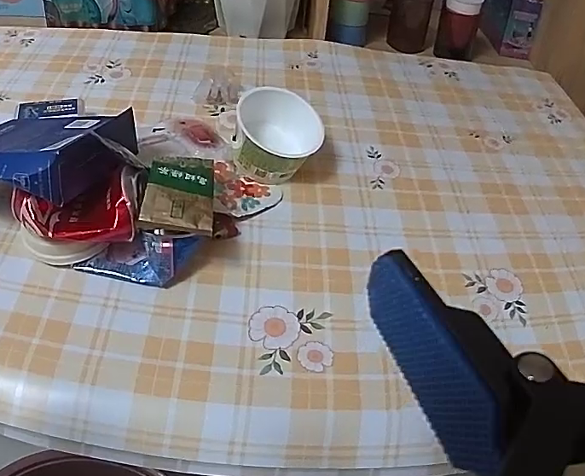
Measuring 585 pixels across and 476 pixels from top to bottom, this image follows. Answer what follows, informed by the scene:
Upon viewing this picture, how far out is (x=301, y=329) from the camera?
398 millimetres

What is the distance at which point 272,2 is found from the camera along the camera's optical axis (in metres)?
0.72

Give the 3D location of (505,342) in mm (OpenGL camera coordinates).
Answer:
(179, -93, -408)

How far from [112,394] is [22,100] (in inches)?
15.72

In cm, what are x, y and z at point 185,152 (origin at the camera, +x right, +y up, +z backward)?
(-10.4, 8.3, -49.9)

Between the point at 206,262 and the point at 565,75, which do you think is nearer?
the point at 206,262

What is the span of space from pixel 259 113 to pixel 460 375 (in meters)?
0.43

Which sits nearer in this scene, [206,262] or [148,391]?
[148,391]

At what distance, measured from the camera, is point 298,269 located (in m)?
0.44

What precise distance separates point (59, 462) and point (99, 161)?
34.9 cm

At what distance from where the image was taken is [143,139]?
51.5cm

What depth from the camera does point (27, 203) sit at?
0.35 meters

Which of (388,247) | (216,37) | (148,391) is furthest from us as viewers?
(216,37)

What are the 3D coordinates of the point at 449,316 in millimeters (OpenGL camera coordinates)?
(31, -16, -98)

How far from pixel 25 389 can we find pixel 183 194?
7.58 inches

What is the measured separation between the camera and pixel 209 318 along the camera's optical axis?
39.2 cm

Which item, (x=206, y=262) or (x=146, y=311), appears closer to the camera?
(x=146, y=311)

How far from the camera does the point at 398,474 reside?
0.34 meters

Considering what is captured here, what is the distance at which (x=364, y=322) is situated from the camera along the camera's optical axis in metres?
0.41

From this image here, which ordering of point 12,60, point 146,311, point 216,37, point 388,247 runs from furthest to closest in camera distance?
point 216,37, point 12,60, point 388,247, point 146,311

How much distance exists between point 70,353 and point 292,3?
61.4 cm

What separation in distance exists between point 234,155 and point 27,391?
28.9 cm

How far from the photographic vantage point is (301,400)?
35.5cm
